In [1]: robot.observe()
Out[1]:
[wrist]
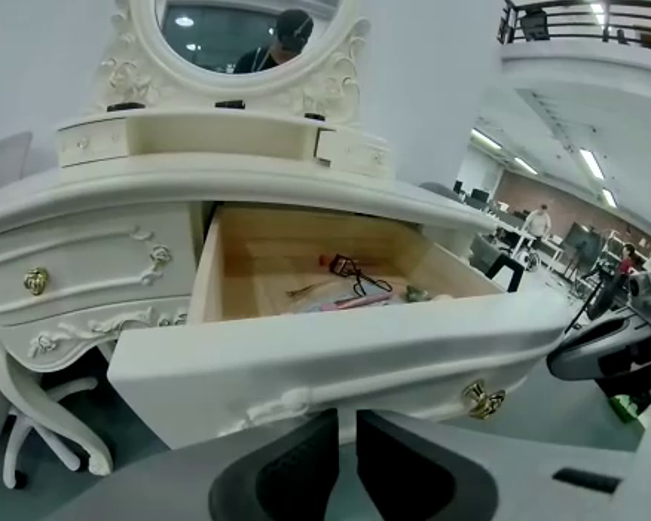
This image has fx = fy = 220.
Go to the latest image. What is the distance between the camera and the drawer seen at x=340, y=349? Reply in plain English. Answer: The drawer seen at x=340, y=349 sits 9.4 cm from the camera.
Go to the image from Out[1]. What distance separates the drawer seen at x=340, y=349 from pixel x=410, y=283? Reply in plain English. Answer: Measured point to point, the drawer seen at x=340, y=349 and pixel x=410, y=283 are 29.4 cm apart.
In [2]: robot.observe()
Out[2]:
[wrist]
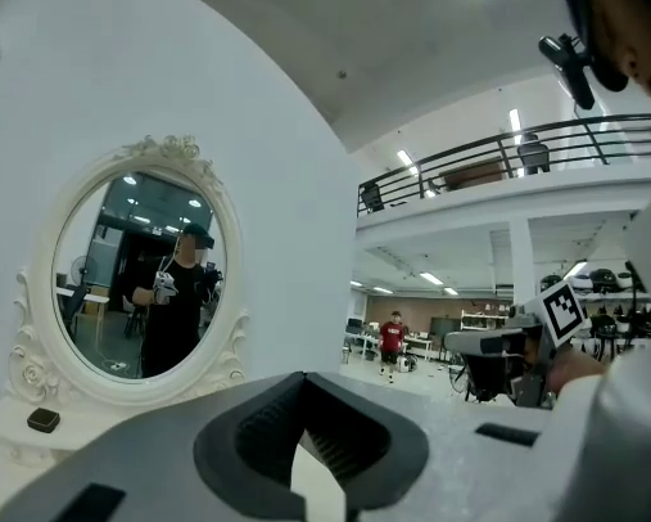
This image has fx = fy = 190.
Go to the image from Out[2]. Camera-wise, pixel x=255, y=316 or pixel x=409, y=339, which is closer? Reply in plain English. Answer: Out of pixel x=255, y=316 and pixel x=409, y=339, closest to the camera is pixel x=255, y=316.
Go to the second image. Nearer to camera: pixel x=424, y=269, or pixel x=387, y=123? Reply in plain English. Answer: Weighing pixel x=424, y=269 against pixel x=387, y=123 for camera distance, the nearer is pixel x=387, y=123.
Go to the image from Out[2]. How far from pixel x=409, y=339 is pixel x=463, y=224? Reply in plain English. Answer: Straight-line distance, pixel x=463, y=224 to pixel x=409, y=339: 455.4 cm.
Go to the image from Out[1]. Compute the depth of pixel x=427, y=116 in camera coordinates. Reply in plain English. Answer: Pixel x=427, y=116 has a depth from the camera of 66.2 cm.
